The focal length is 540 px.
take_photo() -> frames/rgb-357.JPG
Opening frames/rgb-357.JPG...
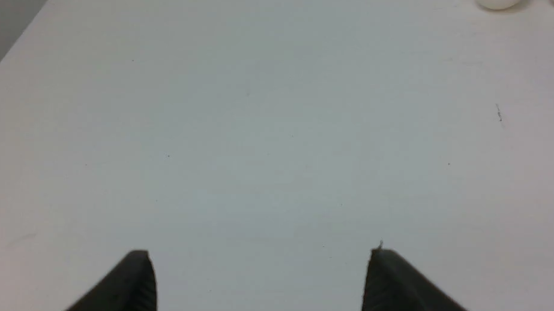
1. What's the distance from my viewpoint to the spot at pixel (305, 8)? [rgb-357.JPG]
47.9 centimetres.
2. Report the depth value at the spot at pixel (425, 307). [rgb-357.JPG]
9.1 centimetres.
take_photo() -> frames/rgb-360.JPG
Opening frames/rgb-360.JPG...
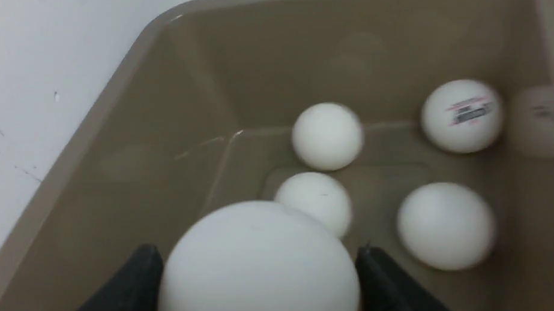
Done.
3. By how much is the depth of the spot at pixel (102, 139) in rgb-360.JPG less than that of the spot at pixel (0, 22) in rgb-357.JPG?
35.0 centimetres.
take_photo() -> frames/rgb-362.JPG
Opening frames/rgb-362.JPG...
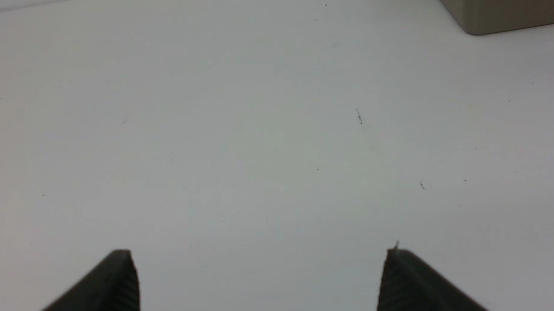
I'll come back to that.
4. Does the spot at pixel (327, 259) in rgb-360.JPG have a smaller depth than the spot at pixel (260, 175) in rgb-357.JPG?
Yes.
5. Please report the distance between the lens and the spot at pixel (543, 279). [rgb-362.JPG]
26.6 centimetres.
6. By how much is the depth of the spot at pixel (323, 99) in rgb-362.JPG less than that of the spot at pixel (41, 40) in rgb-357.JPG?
9.9 centimetres.
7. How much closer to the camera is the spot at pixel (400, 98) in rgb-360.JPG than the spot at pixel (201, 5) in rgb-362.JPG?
18.1 centimetres.
